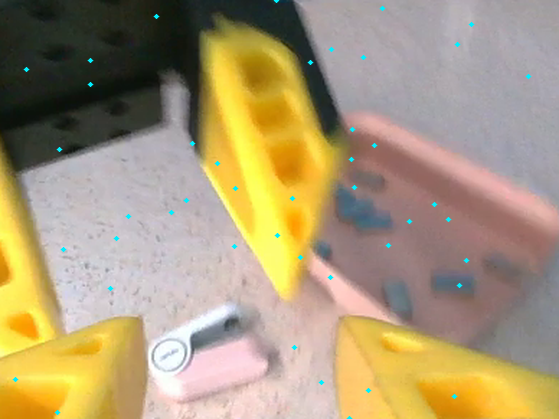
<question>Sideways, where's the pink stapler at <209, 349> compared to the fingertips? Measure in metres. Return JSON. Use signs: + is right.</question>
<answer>{"right_m": -0.015}</answer>
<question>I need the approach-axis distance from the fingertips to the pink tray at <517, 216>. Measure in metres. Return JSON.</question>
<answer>{"result_m": 0.235}</answer>
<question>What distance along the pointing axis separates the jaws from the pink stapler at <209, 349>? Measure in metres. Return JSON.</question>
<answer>{"result_m": 0.170}</answer>
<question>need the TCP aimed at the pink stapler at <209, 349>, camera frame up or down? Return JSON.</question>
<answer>{"result": "down"}</answer>
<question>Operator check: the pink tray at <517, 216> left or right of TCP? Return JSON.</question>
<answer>{"result": "right"}</answer>
